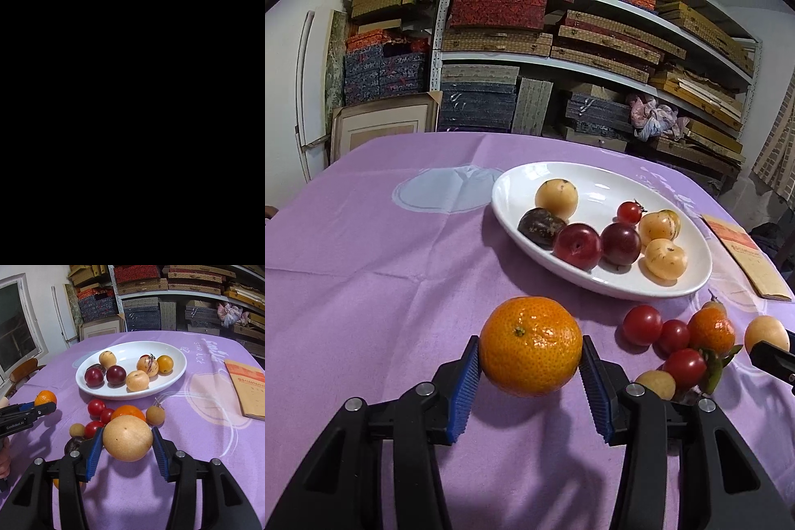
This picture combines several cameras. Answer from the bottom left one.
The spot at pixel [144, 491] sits 11.4cm from the camera.
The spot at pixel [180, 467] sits 6.4cm from the camera.
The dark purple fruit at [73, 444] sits 14.8cm from the camera.
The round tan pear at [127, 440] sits 9.6cm from the camera.
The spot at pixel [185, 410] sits 19.1cm from the camera.
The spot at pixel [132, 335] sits 56.8cm from the camera.
